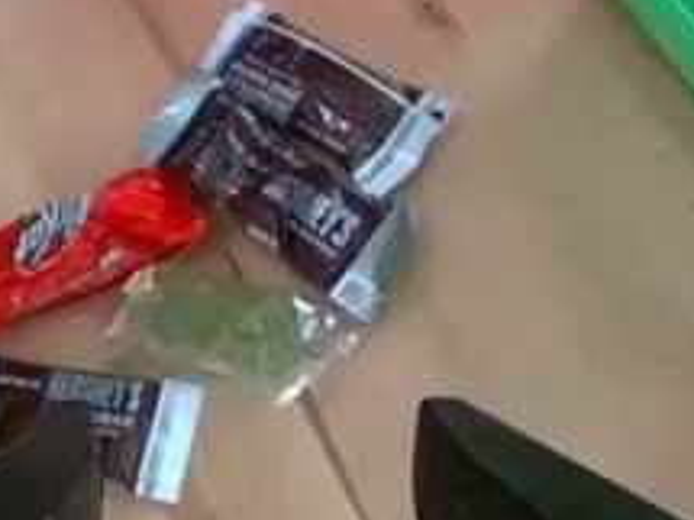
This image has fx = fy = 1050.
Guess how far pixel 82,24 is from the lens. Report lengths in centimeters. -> Depth: 33.9 centimeters.
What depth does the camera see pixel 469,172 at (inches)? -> Looks like 11.0 inches.
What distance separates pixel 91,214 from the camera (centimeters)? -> Somewhere near 28.1 centimeters.
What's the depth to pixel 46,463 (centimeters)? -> About 8.5 centimeters from the camera.
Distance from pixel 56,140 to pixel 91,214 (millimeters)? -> Somewhere around 54 millimeters.
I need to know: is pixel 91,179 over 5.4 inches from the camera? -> yep
